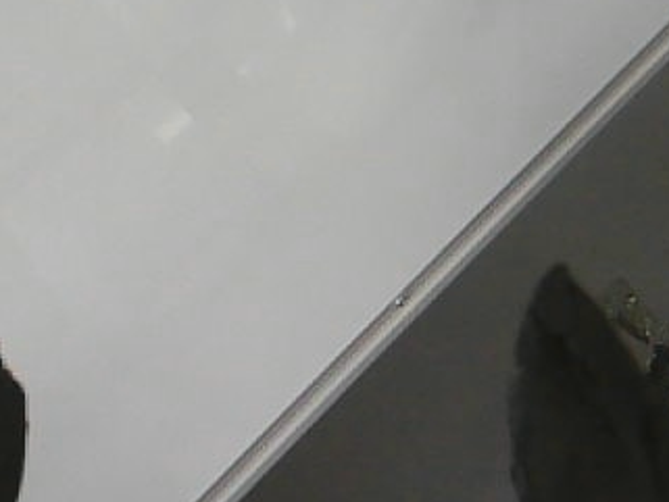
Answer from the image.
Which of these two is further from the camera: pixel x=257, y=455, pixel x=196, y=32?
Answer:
Pixel x=257, y=455
